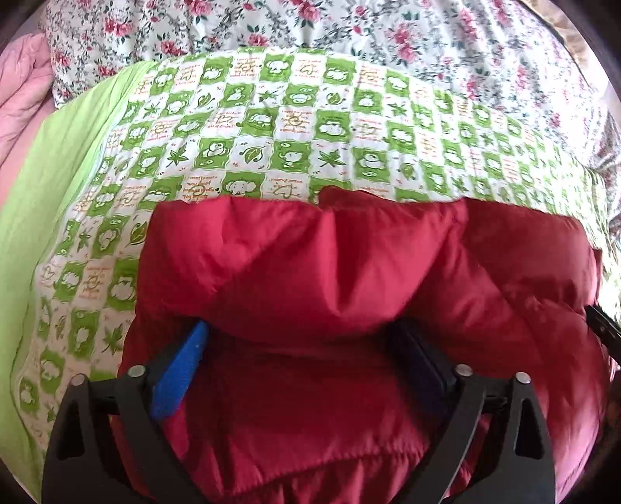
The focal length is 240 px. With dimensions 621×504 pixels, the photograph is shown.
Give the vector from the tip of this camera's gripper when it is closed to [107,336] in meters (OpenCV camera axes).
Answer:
(-0.147, 0.029, 0.001)

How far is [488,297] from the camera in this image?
0.271 ft

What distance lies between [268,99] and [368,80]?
0.13m

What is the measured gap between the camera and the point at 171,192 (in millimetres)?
194

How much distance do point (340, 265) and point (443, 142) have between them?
27.0 centimetres

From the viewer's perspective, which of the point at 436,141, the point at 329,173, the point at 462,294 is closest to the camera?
the point at 462,294

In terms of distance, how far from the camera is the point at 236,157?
0.21 metres

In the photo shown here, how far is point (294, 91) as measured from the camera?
0.24 metres

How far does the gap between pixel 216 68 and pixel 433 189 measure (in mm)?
305

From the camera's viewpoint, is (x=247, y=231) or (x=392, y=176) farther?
(x=392, y=176)

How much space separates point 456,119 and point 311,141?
22.7 centimetres

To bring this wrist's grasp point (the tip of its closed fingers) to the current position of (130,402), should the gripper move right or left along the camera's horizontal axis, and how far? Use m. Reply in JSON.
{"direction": "left", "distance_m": 0.051}

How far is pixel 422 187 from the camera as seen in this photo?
0.22 metres

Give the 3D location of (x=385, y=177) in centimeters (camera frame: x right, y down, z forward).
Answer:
(8.4, -7.5, 21.5)

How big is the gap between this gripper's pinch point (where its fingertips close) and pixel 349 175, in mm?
143

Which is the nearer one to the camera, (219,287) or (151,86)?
(219,287)

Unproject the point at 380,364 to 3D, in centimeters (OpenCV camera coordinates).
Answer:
(3.5, 4.8, 9.2)

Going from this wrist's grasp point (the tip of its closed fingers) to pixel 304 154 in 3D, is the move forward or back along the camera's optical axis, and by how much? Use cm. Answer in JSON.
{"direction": "forward", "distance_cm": 8.6}

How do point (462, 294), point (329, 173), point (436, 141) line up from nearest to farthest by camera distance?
point (462, 294) → point (329, 173) → point (436, 141)

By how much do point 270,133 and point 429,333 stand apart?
22.4cm

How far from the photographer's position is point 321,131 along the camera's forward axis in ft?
0.74

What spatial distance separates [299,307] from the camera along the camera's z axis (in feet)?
0.27

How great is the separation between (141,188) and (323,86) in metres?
0.24

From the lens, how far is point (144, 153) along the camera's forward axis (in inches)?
8.32

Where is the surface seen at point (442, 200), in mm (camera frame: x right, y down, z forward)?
(151, -56, 217)

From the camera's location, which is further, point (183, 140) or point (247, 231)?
point (183, 140)

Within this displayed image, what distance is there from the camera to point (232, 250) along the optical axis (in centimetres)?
8.6
